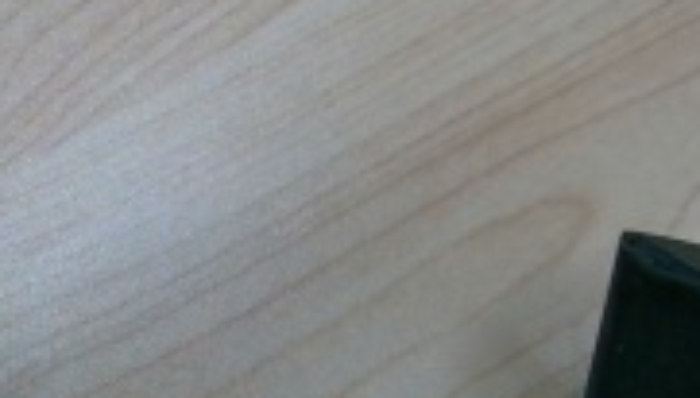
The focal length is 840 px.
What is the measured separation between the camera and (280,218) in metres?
0.113

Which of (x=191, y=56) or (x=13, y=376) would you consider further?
(x=191, y=56)

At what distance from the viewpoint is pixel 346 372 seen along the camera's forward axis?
10.4 cm

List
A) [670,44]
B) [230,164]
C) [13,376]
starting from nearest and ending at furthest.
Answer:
1. [13,376]
2. [230,164]
3. [670,44]

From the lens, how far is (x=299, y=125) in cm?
12.1

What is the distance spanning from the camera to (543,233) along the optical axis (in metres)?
0.120

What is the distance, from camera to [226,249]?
0.109 metres

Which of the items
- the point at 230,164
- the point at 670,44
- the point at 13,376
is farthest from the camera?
the point at 670,44

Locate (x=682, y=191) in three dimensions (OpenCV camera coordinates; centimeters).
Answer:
(4.5, 0.0, 12.8)

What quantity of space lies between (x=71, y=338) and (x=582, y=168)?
0.242 ft

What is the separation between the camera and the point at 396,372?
4.15 inches

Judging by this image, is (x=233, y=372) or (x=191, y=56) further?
(x=191, y=56)

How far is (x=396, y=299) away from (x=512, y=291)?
1.5 cm

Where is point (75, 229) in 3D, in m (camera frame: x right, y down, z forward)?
(-0.036, 0.004, 0.106)

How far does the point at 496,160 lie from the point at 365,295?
2.9 cm

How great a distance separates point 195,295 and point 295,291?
0.013 meters

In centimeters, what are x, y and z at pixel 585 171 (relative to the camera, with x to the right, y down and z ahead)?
(3.2, -0.3, 12.6)

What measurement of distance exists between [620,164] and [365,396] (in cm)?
5.1

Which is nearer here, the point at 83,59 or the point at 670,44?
the point at 83,59

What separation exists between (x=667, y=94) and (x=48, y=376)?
97 mm

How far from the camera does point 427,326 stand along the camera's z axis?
109 mm

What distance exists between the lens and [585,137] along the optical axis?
12.9 centimetres

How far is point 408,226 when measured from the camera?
116 mm
